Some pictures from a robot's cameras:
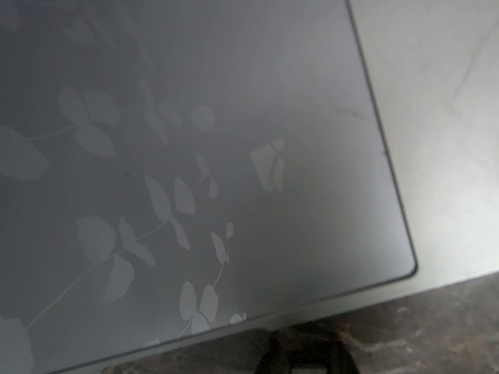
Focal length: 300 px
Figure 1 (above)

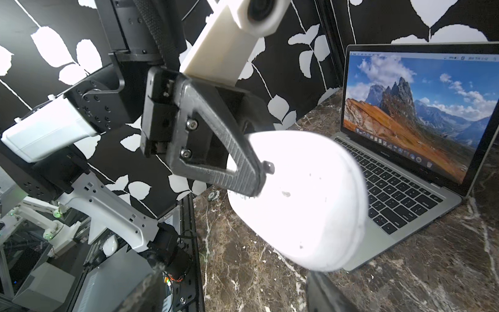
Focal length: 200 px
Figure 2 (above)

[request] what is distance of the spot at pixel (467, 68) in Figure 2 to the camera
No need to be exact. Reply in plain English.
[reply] The spot at pixel (467, 68) in Figure 2 appears at a camera distance of 31 cm.
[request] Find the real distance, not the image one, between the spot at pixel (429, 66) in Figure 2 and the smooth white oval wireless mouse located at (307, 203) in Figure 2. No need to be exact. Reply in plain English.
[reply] The spot at pixel (429, 66) in Figure 2 and the smooth white oval wireless mouse located at (307, 203) in Figure 2 are 40 cm apart.
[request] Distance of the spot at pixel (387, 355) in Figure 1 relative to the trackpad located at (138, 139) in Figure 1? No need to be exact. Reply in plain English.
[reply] The trackpad located at (138, 139) in Figure 1 and the spot at pixel (387, 355) in Figure 1 sit about 9 cm from each other.
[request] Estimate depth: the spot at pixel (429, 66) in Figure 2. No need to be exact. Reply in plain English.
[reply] The range from the camera to the spot at pixel (429, 66) in Figure 2 is 35 cm.
